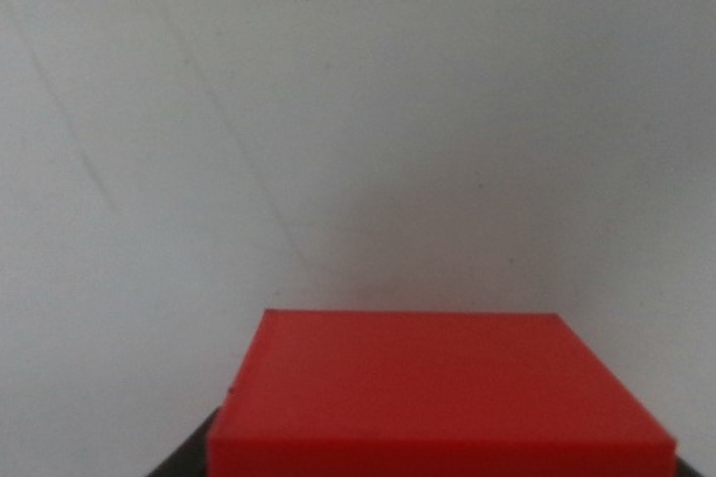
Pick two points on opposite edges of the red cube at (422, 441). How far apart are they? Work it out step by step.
Actual size ≈ 5.4 cm
Edge pixels: (208, 441), (673, 441)
Size in pixels = 673 − 208 = 465 px
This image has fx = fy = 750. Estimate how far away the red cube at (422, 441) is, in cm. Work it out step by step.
Distance from the camera = focal length × actual size / size in pixels = 750 × 5.4 / 465 = 8.7 cm
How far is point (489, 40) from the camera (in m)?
0.136
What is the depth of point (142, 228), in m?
0.140
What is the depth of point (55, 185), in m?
0.138
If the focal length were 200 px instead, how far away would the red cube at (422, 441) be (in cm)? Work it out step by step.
Distance from the camera = focal length × actual size / size in pixels = 200 × 5.4 / 465 = 2.3 cm
